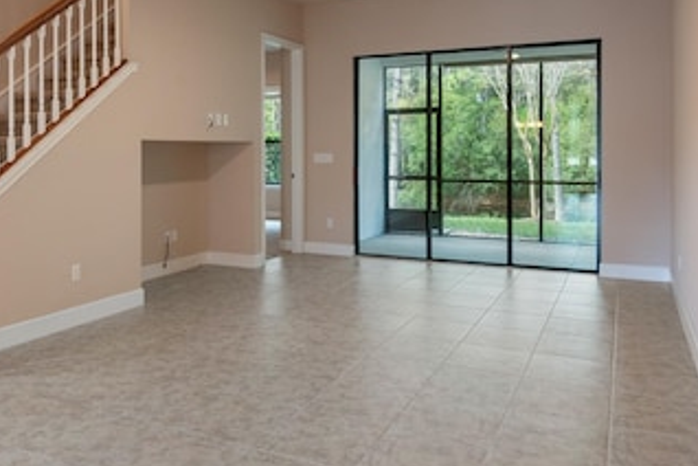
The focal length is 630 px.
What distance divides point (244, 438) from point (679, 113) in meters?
4.17

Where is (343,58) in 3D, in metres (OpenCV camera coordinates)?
(-0.07, -2.15, 7.49)

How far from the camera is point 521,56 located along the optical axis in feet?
22.3

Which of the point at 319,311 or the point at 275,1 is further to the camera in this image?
the point at 275,1

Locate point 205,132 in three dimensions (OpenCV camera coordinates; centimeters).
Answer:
(-140, -98, 595)

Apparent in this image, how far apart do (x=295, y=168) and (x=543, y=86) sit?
10.1ft

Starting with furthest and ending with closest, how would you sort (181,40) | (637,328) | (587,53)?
(587,53), (181,40), (637,328)

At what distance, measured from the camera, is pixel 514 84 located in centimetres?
687

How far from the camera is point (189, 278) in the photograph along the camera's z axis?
6.43 m

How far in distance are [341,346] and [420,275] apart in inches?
99.0

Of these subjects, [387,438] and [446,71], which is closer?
[387,438]

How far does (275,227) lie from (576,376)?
284 inches

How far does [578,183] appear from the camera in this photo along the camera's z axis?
6806 mm

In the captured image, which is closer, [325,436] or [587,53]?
[325,436]

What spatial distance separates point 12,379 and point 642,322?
14.1 feet

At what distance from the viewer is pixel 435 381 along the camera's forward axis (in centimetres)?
359

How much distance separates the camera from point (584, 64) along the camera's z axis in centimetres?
660

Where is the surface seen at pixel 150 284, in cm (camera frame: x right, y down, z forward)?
(-195, 48, 611)

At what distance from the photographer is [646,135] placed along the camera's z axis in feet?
20.5

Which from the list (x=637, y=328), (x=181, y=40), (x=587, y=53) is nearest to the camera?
(x=637, y=328)

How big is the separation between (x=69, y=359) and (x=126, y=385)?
0.66m

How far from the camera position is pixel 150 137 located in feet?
17.3

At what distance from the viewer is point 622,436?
9.66ft
